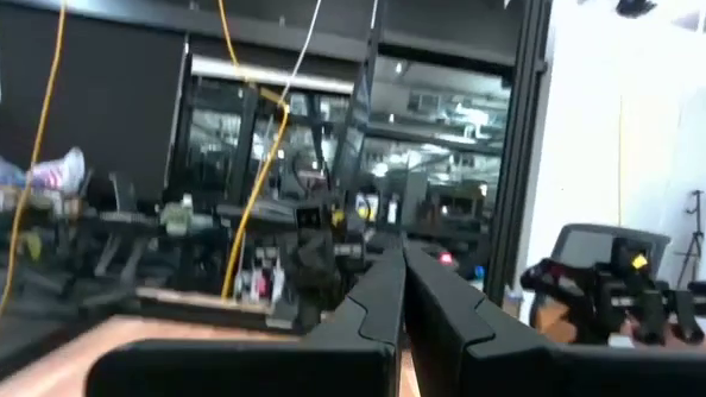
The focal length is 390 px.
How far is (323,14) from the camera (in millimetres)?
3524

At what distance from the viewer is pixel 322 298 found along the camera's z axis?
75.2 cm

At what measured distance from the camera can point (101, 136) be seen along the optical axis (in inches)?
128.86

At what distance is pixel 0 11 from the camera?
3238mm

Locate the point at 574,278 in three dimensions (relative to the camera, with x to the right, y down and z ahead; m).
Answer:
(0.496, 0.179, 0.848)

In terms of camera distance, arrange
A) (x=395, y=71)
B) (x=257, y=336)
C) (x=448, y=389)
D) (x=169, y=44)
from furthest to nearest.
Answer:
(x=395, y=71), (x=169, y=44), (x=257, y=336), (x=448, y=389)

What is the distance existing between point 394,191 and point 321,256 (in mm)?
3355

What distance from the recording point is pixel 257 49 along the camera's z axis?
3505 mm

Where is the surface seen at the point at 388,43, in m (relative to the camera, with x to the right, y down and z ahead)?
(0.326, -1.444, 3.567)

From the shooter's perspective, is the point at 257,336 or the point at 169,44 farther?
the point at 169,44

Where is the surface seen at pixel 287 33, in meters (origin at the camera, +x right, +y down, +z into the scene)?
(-0.600, -1.498, 3.494)

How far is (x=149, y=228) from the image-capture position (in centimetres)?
195.0

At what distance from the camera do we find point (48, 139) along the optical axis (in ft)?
10.57

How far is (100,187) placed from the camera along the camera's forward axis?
3.27 meters

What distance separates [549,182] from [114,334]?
128.66 inches

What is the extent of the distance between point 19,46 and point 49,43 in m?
0.23

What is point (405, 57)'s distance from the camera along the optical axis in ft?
12.34

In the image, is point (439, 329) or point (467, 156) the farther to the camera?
point (467, 156)

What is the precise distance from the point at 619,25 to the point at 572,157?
115.1 cm

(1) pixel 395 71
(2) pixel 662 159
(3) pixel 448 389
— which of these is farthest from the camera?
(1) pixel 395 71

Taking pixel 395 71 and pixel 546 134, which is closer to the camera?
pixel 546 134

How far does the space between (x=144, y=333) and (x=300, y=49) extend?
3256 mm

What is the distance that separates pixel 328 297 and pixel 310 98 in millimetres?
3097
